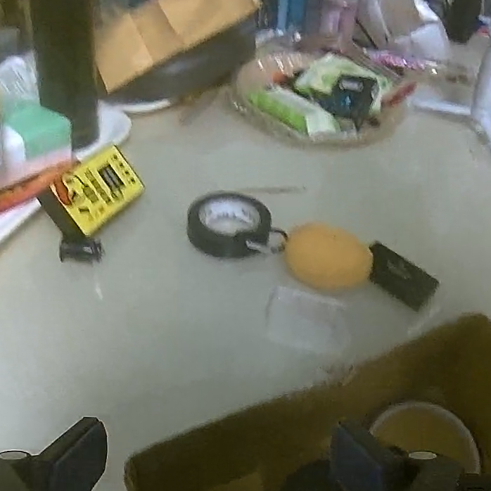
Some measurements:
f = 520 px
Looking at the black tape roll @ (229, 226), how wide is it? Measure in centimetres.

7.2 centimetres

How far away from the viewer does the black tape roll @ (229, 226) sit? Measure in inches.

18.2 inches

